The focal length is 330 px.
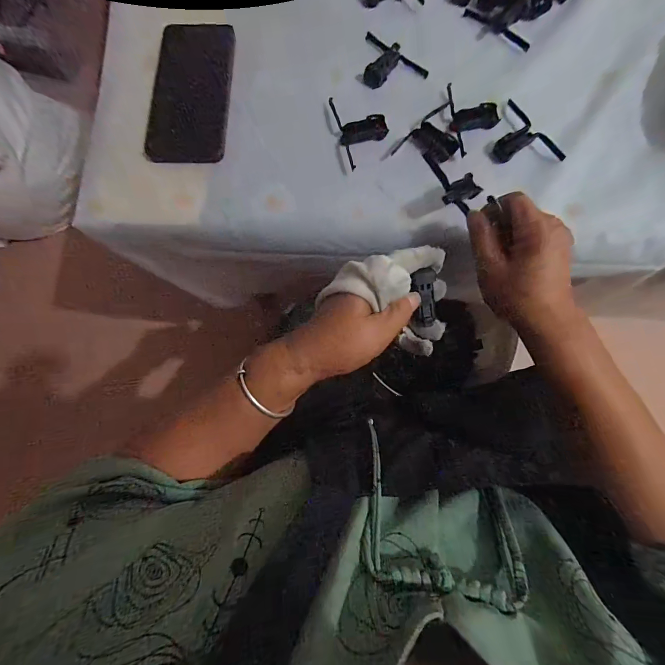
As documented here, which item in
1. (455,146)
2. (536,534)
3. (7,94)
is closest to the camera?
(536,534)

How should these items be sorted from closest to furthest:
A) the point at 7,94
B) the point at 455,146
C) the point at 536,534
the point at 536,534
the point at 455,146
the point at 7,94

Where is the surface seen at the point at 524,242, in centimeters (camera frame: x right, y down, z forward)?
(14.5, -6.8, 25.2)

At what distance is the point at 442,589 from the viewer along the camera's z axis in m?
0.174

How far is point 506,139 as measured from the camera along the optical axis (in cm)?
34.2

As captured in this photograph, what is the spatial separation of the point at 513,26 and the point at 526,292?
1.131 ft

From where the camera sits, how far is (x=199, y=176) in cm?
33.5

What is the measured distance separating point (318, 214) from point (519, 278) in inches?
7.56

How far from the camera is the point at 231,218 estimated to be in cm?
32.3

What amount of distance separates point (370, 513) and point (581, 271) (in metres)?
0.324

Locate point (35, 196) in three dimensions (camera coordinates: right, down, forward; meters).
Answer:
(-0.695, -0.318, 0.780)

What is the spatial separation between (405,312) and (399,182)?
15.3 cm

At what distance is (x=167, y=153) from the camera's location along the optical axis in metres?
0.337

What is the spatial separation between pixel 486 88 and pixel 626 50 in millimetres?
171

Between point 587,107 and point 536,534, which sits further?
point 587,107

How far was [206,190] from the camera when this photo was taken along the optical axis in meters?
0.330

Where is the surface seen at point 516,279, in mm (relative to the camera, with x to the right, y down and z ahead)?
(144, -42, 261)

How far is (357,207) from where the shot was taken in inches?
13.17

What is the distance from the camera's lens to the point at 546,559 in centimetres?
19.7

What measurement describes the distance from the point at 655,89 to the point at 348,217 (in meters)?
0.362

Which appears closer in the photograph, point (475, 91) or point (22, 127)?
point (475, 91)

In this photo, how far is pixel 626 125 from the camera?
34.9 centimetres
